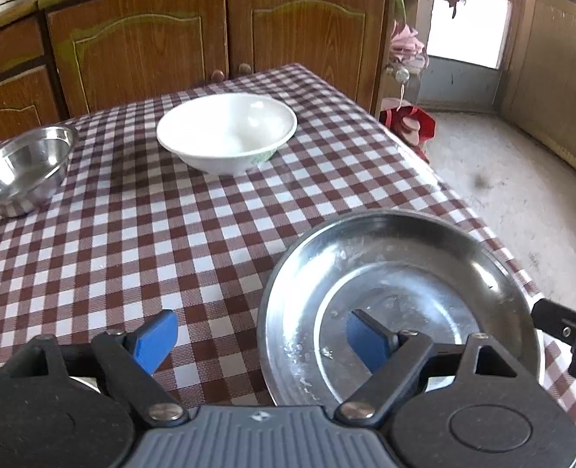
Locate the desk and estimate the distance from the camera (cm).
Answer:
(99,248), 25.6 cm

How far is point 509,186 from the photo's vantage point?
3.800 feet

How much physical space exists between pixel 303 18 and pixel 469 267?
612mm

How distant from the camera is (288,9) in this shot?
1.853ft

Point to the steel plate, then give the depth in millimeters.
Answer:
(416, 274), 247 millimeters

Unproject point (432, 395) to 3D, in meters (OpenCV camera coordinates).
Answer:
(0.033, 0.035, 0.061)

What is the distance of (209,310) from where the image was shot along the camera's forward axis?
0.222m

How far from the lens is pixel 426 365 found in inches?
3.39

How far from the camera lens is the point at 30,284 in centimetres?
22.0

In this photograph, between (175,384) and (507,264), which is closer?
(175,384)

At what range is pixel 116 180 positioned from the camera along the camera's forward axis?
1.074ft

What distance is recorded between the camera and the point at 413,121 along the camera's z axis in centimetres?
104.9

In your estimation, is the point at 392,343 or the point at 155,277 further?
the point at 155,277

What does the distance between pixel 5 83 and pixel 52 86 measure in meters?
0.125

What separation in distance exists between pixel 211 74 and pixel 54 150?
400mm

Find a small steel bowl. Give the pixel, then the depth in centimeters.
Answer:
(20, 176), 30.7 centimeters

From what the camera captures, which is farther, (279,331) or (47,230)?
(47,230)

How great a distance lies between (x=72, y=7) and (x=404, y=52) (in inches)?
35.32

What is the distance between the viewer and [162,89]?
603mm

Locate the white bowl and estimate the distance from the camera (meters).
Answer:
(228, 132), 0.376 meters

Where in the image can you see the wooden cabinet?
(220,31)

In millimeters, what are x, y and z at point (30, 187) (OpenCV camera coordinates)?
(-264, -50, 254)
